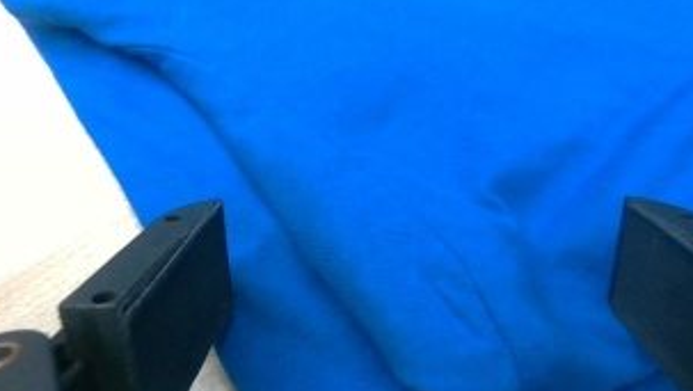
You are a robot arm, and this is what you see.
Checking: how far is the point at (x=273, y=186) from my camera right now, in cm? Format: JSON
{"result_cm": 10}
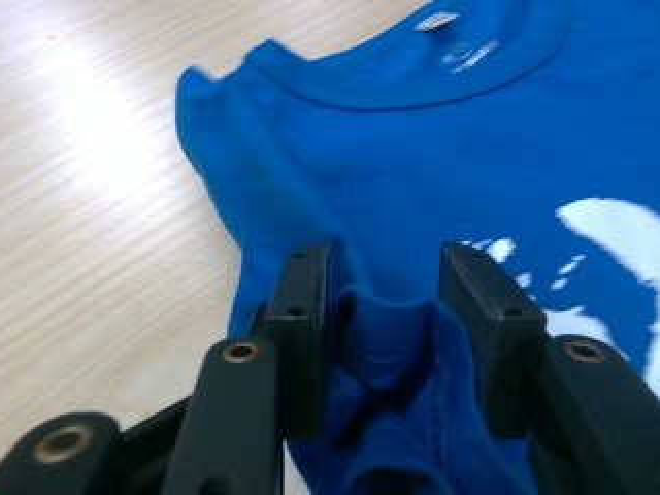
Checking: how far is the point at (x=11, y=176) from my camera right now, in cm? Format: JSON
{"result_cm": 20}
